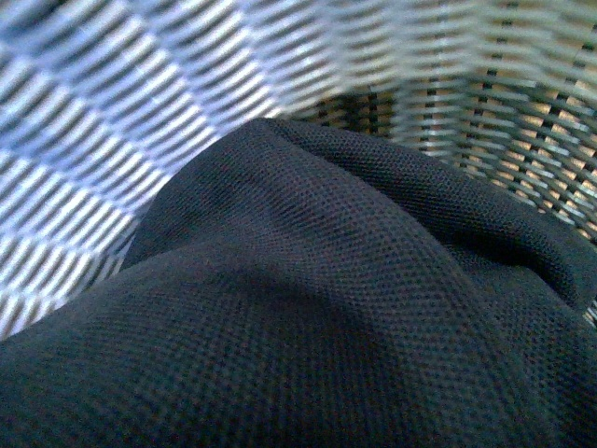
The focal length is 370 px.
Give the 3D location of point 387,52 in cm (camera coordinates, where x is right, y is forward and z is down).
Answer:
(4.2, 17.5, -8.3)

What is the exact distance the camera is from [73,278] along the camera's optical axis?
222 millimetres

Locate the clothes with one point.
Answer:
(308, 308)

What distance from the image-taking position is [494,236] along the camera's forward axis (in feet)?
0.274

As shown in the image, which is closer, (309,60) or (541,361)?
(541,361)

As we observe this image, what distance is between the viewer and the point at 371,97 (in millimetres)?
198

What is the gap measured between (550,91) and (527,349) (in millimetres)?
155

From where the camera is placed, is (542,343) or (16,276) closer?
(542,343)

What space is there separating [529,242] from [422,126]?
150 millimetres

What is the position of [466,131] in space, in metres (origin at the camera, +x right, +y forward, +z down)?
(0.097, 0.213, -0.056)

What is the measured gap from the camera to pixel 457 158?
233 mm

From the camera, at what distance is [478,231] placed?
8.4cm

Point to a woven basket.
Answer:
[112,121]

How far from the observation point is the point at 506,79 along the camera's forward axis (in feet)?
0.585

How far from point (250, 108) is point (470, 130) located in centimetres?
12.5

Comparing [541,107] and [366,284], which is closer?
[366,284]

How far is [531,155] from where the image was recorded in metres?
0.205

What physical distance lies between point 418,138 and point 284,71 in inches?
3.79

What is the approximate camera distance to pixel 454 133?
217 millimetres
